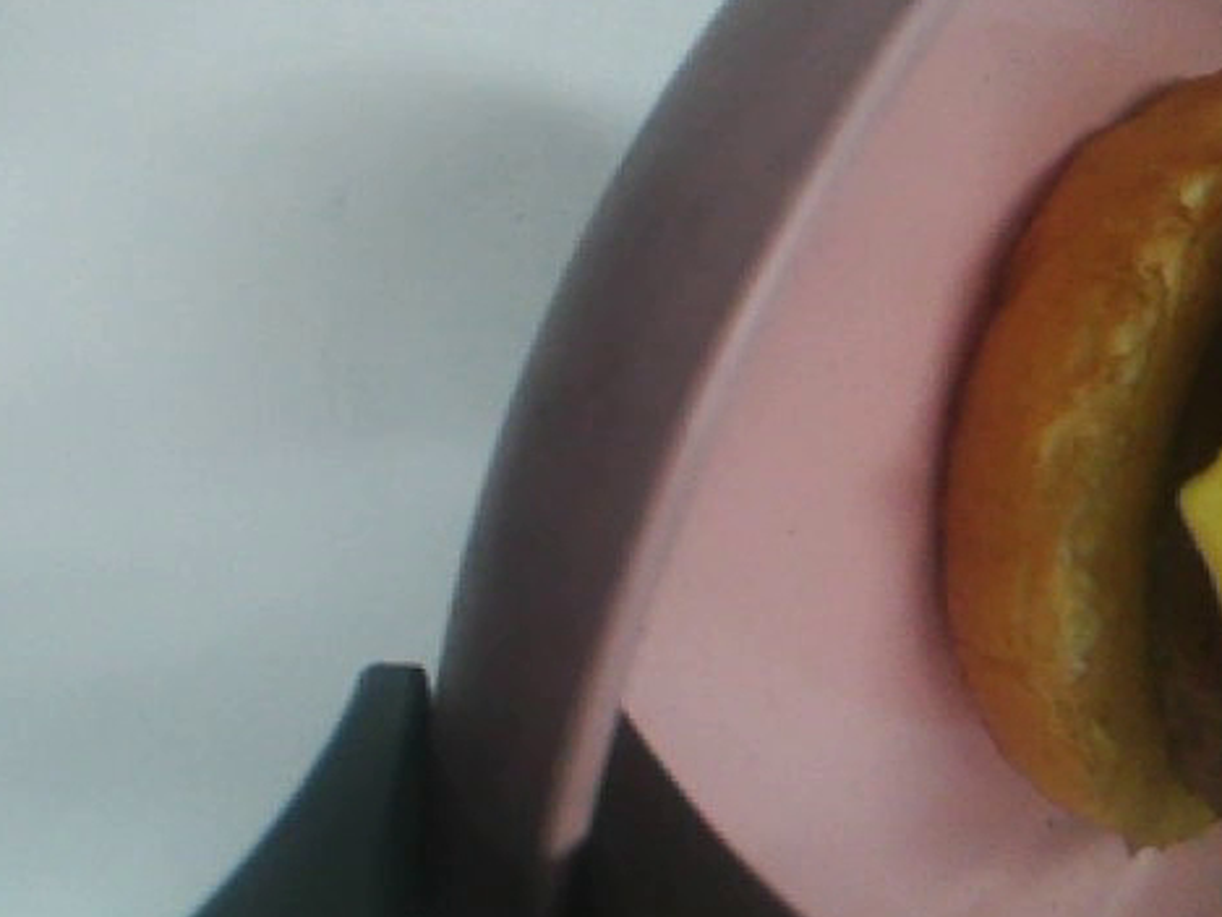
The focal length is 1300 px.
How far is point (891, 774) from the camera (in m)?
0.17
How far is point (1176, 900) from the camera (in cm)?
20.1
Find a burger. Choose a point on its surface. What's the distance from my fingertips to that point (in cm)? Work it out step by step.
Where the fingertips would meet: pixel (470, 757), depth ≈ 12.0 cm
Burger: pixel (1095, 521), depth ≈ 15.2 cm
Ahead = object depth - fingertip depth = 15.2 - 12.0 = 3.2 cm
Right of the fingertips ≈ 7.2 cm
Down from the fingertips ≈ -1.9 cm
Distance = √(ahead² + right² + down²) = √(3.2² + 7.2² + (-1.9)²) = 8.1 cm
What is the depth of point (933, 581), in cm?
16.9
